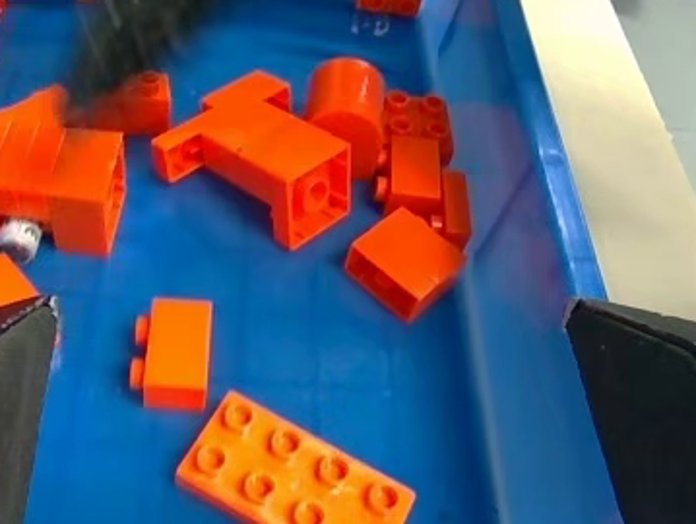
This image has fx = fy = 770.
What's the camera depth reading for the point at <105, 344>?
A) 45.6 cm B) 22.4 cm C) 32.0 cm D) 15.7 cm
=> B)
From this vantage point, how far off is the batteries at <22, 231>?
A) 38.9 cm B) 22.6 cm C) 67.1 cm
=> B)
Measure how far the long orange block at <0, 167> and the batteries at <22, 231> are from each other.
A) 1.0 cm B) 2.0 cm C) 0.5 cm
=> B)
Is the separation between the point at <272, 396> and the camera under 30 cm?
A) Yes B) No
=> A)
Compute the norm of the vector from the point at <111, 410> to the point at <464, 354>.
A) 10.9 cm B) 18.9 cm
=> A)
